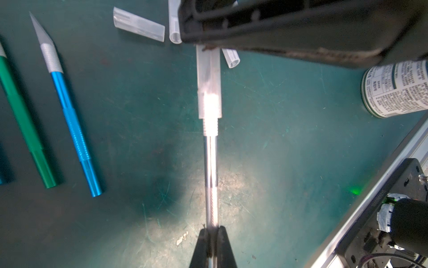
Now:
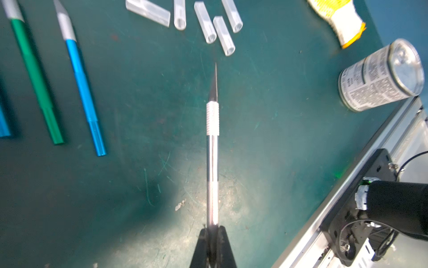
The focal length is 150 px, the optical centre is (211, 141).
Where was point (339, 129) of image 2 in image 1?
[360, 140]
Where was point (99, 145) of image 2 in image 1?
[94, 185]
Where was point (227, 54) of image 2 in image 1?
[230, 67]
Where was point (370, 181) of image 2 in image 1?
[395, 199]
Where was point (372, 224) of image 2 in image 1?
[395, 246]
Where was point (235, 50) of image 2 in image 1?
[239, 62]
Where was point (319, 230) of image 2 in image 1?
[334, 253]
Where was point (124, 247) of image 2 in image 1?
out of view
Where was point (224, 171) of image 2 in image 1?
[229, 198]
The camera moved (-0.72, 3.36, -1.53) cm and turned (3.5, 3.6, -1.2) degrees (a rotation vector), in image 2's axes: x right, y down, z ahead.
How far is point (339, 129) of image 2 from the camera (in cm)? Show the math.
In image 1: (360, 140)
Lens distortion: small
With the camera's turn undone = (360, 140) rotated by (-3.5, -3.6, 1.2) degrees = (343, 152)
Shift in y = 152 - 129 = 23 px
Pixels from centre = 152 - 141 = 11 px
Depth = (focal length * move down - pixels from centre * move ahead) / shift = (150 * 3.36 - 11 * (-1.53)) / 23 = (504 - (-16.83)) / 23 = 520.83 / 23 = 22.6 cm
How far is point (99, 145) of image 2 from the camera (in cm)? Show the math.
In image 1: (94, 185)
Lens distortion: small
With the camera's turn undone = (94, 185) rotated by (-3.5, -3.6, 1.2) degrees = (74, 195)
Shift in y = 195 - 145 = 50 px
Pixels from centre = 195 - 141 = 54 px
Depth = (focal length * move down - pixels from centre * move ahead) / shift = (150 * 3.36 - 54 * (-1.53)) / 50 = (504 - (-82.62)) / 50 = 586.62 / 50 = 11.7 cm
